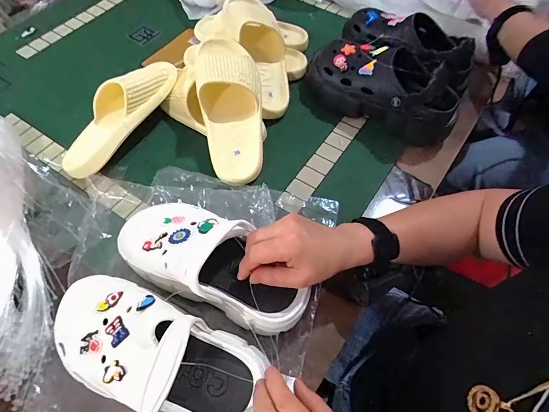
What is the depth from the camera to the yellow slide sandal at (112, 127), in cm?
55.3
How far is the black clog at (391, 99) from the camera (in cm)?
58.1
